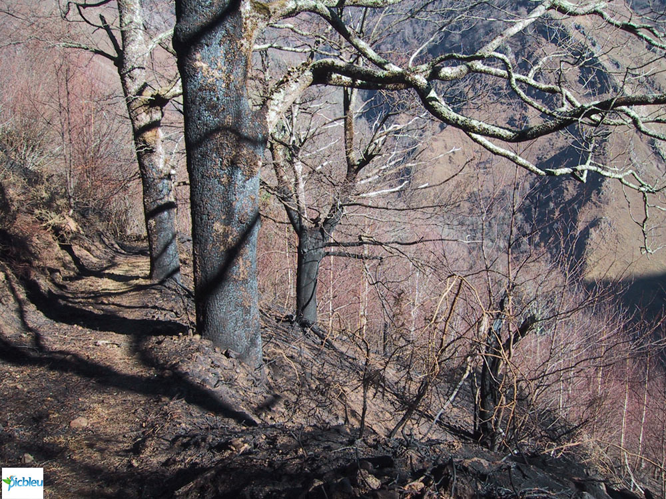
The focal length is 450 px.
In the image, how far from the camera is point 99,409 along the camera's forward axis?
10.6 ft

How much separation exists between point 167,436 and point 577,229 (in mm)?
5913

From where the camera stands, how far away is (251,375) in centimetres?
410

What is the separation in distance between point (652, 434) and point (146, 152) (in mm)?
18112

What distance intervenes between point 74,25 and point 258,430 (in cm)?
867

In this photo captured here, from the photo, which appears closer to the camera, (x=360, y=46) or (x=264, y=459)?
(x=264, y=459)

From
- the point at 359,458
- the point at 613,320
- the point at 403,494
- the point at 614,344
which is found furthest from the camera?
the point at 613,320

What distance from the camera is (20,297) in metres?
5.27

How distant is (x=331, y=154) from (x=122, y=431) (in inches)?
217

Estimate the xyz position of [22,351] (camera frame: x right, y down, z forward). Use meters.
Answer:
(-2.84, 0.94, 4.09)

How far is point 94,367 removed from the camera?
3.90 m

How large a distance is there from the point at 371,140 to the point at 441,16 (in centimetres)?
269

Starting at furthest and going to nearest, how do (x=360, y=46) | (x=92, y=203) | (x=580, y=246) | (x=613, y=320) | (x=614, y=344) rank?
(x=580, y=246)
(x=613, y=320)
(x=92, y=203)
(x=614, y=344)
(x=360, y=46)

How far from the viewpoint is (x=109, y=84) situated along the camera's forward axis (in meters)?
18.4

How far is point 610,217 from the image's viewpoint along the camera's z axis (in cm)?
3547

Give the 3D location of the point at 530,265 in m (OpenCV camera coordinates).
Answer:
(2.89, 0.23, 6.55)

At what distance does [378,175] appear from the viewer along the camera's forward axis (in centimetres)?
709

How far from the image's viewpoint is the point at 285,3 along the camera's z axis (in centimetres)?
375

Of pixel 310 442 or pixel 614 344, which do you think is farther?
pixel 614 344

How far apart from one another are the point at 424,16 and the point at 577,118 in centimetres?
433

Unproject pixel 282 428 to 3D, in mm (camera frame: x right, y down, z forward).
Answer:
(-349, 1240, 3102)

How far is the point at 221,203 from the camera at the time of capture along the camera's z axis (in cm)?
373

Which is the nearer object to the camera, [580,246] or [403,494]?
[403,494]
